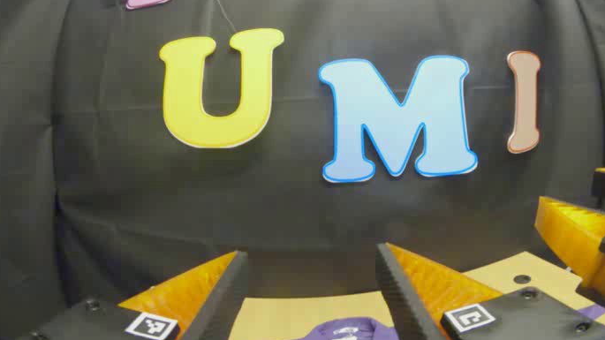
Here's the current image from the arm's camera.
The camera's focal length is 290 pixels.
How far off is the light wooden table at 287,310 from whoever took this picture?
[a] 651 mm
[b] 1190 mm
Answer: a
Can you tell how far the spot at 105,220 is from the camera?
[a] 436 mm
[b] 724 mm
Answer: b
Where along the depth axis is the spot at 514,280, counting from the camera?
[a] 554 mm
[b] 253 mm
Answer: a
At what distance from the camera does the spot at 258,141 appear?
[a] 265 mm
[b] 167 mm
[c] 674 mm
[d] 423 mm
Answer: c
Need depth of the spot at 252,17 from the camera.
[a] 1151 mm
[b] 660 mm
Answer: b
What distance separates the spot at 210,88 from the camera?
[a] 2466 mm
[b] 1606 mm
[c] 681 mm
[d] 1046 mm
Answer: c
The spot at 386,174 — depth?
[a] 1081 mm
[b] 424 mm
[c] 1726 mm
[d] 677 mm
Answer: d
